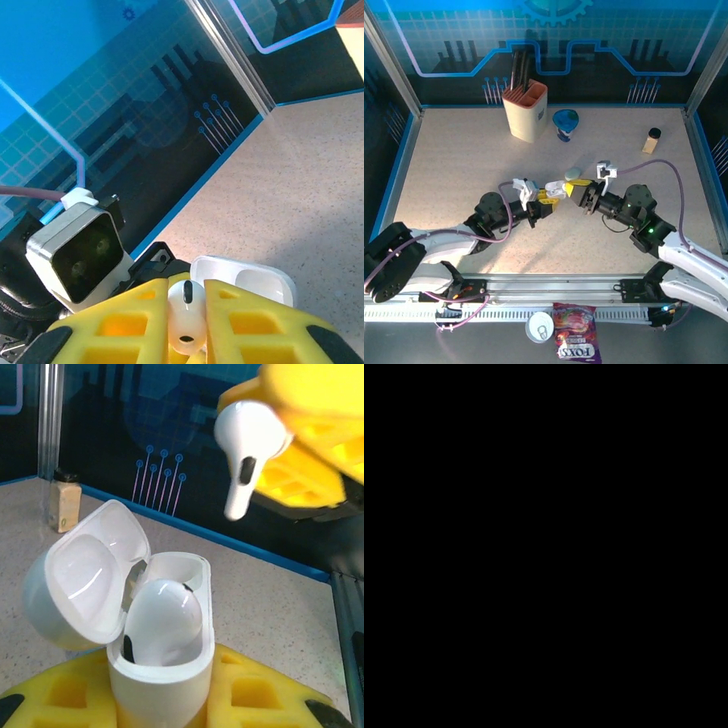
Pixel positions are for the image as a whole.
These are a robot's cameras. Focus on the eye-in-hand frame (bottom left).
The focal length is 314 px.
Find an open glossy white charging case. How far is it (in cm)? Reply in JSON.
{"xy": [161, 698], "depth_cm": 5.4}
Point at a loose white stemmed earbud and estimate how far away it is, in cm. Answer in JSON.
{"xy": [249, 446], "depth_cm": 7.1}
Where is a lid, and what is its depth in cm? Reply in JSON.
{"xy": [83, 574], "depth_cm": 6.4}
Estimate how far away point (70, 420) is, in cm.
76.6
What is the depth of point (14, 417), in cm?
69.6
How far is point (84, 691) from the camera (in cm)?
6.8
